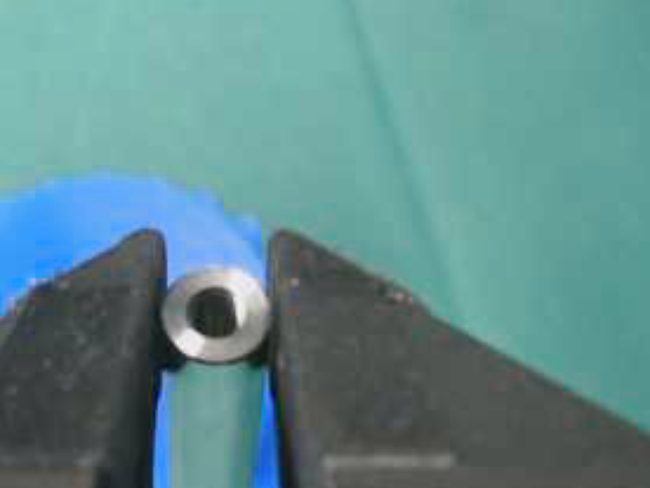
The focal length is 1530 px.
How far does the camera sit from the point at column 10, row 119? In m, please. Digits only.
0.325

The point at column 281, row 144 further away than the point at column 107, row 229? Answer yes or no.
Yes.

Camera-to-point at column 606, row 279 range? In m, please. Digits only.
0.315

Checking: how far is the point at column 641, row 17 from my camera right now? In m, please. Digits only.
0.354

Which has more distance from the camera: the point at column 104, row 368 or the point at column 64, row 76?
point at column 64, row 76

